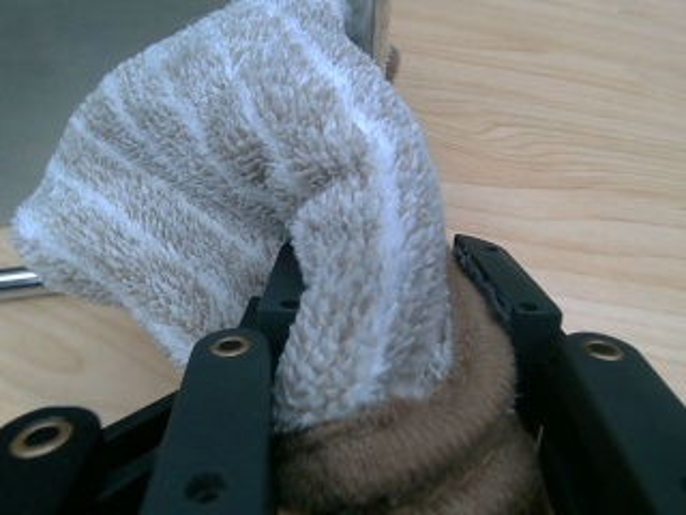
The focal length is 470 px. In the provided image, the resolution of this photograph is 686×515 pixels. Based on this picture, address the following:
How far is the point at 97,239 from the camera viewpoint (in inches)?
3.85

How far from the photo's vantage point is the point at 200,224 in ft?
0.326

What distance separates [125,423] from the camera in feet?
0.228

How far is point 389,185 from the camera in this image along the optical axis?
0.263ft

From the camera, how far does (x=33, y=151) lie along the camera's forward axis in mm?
194

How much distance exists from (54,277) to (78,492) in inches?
2.63

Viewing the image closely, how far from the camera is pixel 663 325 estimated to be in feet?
0.493

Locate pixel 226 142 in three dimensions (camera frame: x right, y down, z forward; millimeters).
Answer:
(-23, -22, 91)

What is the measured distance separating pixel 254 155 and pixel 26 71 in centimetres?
20.4

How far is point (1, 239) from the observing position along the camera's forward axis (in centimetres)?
16.8

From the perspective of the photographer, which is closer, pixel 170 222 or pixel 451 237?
pixel 170 222

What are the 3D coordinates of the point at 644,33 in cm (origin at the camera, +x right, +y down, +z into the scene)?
(16.9, -12.6, 25.6)

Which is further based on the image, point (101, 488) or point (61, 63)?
point (61, 63)

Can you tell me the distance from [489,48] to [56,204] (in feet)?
0.733

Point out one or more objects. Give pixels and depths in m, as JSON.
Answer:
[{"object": "bunched striped towel", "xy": [251, 174], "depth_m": 0.092}]

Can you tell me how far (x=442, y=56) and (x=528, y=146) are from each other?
7.4cm

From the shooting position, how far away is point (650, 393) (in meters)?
0.061

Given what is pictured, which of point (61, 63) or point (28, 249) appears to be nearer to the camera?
point (28, 249)
